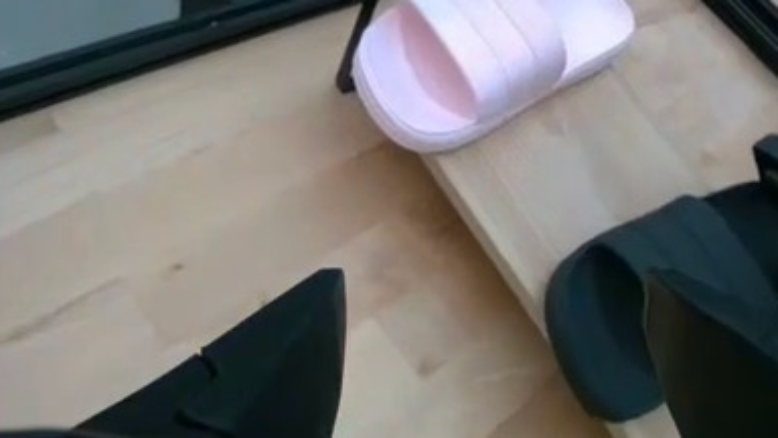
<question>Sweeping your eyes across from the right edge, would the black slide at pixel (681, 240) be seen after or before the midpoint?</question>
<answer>Before</answer>
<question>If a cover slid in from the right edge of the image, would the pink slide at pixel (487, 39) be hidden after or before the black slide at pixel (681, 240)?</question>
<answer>After</answer>
